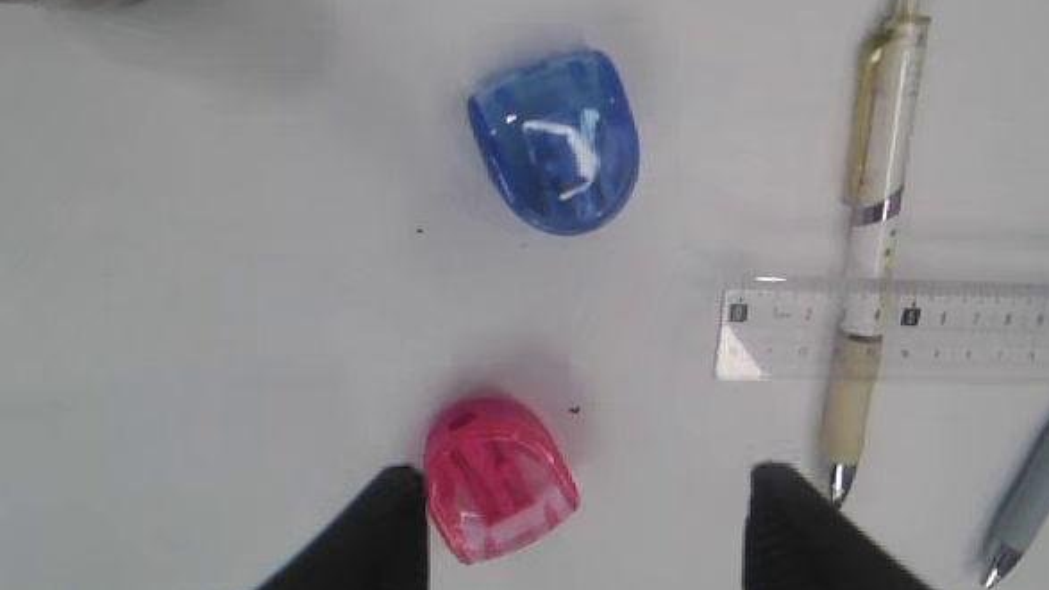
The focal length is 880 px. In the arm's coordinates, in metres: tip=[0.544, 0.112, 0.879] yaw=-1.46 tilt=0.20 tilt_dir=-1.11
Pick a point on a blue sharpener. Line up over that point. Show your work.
Blue sharpener: at (558, 138)
Where the gripper would land: (501, 289)
Gap right in the image ≈ 0.013 m
Gap up in the image ≈ 0.041 m
Image right, in the arm's axes = (cos(yaw), sin(yaw)) = (cos(-1.46), sin(-1.46)) = (0.111, -0.994)
Image up, in the arm's axes = (-sin(yaw), cos(yaw)) = (0.994, 0.111)
Move = gap right × image right + gap up × image up = 0.013 × (0.111, -0.994) + 0.041 × (0.994, 0.111) = (0.042, -0.008) m
Target = tip + move = (0.544, 0.112) + (0.042, -0.008) = (0.586, 0.104) m
Distance to move = √(0.042² + (-0.008)²) = 0.043 m
Lined up to begin with (within 0.02 m)? 0.043 ≥ 0.02, so no
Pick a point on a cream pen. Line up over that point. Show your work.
Cream pen: at (867, 217)
Where the gripper would land: (501, 289)
Gap right in the image ≈ 0.098 m
Gap up in the image ≈ 0.017 m
Image right, in the arm's axes = (cos(yaw), sin(yaw)) = (cos(-1.46), sin(-1.46)) = (0.111, -0.994)
Image up, in the arm's axes = (-sin(yaw), cos(yaw)) = (0.994, 0.111)
Move = gap right × image right + gap up × image up = 0.098 × (0.111, -0.994) + 0.017 × (0.994, 0.111) = (0.028, -0.096) m
Target = tip + move = (0.544, 0.112) + (0.028, -0.096) = (0.572, 0.016) m
Distance to move = √(0.028² + (-0.096)²) = 0.100 m
Lined up to begin with (within 0.02 m)? 0.100 ≥ 0.02, so no
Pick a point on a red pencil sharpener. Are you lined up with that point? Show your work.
Red pencil sharpener: at (501, 480)
Where the gripper would land: (501, 289)
Gap right in the image ≈ -0.002 m
Gap up in the image ≈ -0.046 m
Image right, in the arm's axes = (cos(yaw), sin(yaw)) = (cos(-1.46), sin(-1.46)) = (0.111, -0.994)
Image up, in the arm's axes = (-sin(yaw), cos(yaw)) = (0.994, 0.111)
Move = gap right × image right + gap up × image up = -0.002 × (0.111, -0.994) + (-0.046) × (0.994, 0.111) = (-0.046, -0.003) m
Target = tip + move = (0.544, 0.112) + (-0.046, -0.003) = (0.498, 0.109) m
Distance to move = √((-0.046)² + (-0.003)²) = 0.046 m
Lined up (within 0.02 m)? 0.046 ≥ 0.02, so no
